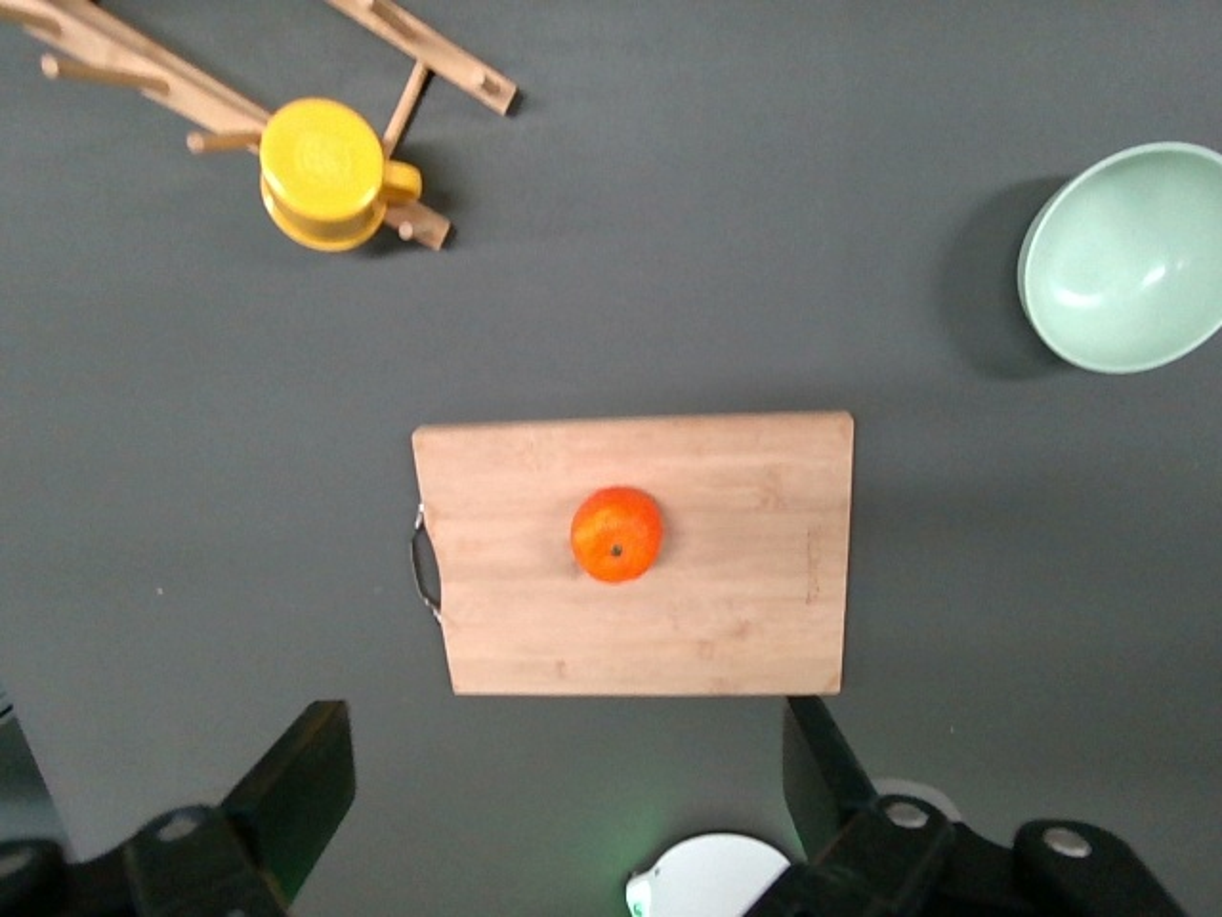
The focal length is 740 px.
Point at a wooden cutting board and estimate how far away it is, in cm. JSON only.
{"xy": [736, 612], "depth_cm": 59.3}
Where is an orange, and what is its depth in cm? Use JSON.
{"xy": [617, 524], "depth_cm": 51.9}
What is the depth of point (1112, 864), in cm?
9.2
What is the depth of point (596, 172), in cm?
50.6
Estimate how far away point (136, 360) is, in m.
0.58
